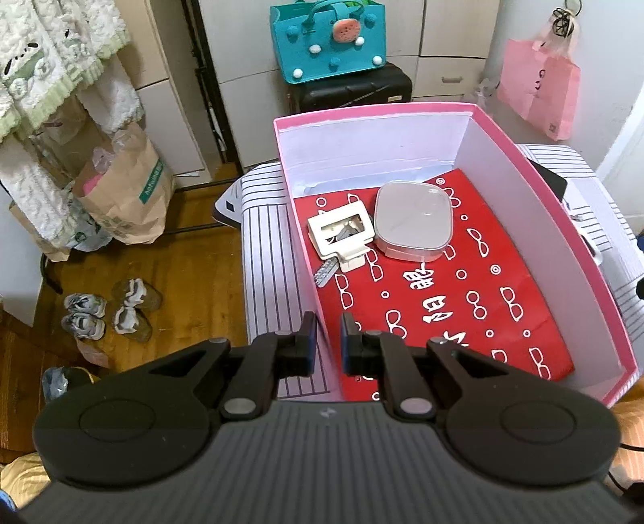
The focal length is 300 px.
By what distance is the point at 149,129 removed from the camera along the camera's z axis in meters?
0.98

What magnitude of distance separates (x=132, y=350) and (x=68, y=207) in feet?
1.89

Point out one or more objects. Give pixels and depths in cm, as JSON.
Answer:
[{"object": "rounded grey case", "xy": [415, 220], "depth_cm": 26.9}, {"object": "red patterned paper", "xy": [443, 298], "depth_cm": 24.8}, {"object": "pink box", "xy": [584, 258], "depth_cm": 16.5}, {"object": "cream clip-like holder", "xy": [340, 234], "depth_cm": 26.8}]

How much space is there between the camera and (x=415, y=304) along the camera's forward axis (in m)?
0.25

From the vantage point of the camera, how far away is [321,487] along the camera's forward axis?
1.53 inches

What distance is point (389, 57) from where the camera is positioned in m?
0.90

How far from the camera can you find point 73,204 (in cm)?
71.6

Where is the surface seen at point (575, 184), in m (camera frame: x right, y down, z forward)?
(0.411, -0.105, 0.358)

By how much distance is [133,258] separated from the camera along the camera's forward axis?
3.596ft

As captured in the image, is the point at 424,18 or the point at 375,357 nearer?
the point at 375,357

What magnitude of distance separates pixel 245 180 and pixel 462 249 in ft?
0.85

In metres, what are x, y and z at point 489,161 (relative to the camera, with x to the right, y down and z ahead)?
(0.167, -0.088, 0.265)

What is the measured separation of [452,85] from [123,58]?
128.2 centimetres

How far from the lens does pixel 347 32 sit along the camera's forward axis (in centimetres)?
61.2

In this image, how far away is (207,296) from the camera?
99.8cm

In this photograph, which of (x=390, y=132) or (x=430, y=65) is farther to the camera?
(x=430, y=65)

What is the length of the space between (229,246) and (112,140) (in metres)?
0.59

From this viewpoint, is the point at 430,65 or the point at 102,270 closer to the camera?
the point at 430,65
